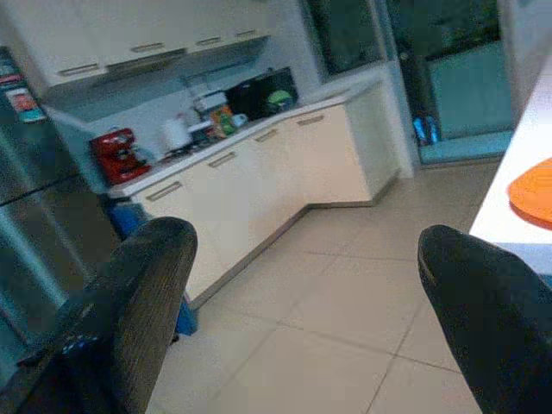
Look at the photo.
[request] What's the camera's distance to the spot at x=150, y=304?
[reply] 7.0 centimeters
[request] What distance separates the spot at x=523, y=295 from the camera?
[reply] 6.4 centimeters
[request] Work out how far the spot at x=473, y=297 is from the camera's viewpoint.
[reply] 7.4 centimeters
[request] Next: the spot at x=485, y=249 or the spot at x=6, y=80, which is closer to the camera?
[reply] the spot at x=485, y=249
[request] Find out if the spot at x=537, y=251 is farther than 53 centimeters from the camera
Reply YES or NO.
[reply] NO
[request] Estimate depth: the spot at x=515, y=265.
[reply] 7.2 centimeters
